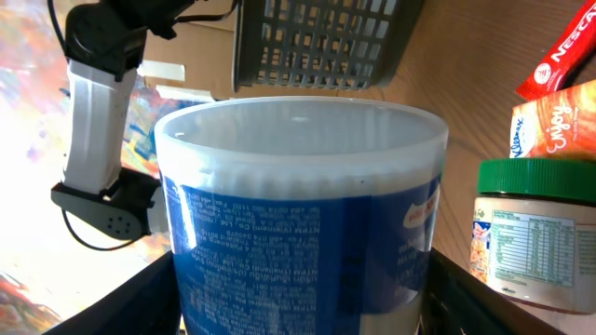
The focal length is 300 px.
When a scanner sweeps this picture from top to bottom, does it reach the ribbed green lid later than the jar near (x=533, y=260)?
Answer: no
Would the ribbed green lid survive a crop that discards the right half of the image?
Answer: no
